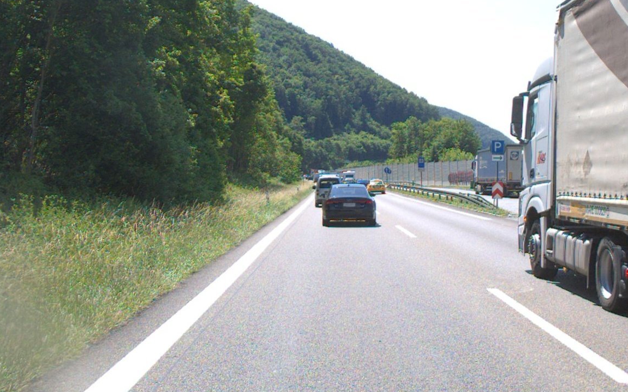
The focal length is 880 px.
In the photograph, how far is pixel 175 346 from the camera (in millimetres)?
8280

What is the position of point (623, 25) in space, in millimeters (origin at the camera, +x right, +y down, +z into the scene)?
(3645, -1915, 10249)

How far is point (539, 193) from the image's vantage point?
14185 millimetres

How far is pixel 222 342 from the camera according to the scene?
8.56 metres

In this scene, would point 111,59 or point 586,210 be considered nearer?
point 586,210

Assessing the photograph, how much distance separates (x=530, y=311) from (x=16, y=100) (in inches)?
820

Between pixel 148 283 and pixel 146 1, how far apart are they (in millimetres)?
20897

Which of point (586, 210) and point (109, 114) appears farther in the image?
point (109, 114)

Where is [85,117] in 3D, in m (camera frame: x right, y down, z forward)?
(-7.08, -2.33, 27.57)

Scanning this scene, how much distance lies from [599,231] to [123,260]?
7.46m

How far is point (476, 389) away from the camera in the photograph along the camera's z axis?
6.62 m

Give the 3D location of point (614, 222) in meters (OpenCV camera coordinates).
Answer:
(3.66, 0.31, 10.66)

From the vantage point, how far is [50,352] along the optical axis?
7.35 m

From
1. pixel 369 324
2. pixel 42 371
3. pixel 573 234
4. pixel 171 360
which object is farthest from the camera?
pixel 573 234

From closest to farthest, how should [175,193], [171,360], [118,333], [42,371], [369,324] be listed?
[42,371], [171,360], [118,333], [369,324], [175,193]

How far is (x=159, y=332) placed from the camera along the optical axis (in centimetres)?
892

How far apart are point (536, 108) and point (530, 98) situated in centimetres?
21

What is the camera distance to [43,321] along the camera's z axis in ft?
25.7

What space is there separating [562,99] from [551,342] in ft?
17.6

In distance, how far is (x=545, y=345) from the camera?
8426 mm

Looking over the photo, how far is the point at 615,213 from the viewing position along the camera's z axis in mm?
10520

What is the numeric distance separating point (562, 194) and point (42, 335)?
811 cm

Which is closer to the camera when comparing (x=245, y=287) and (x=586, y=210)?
(x=586, y=210)
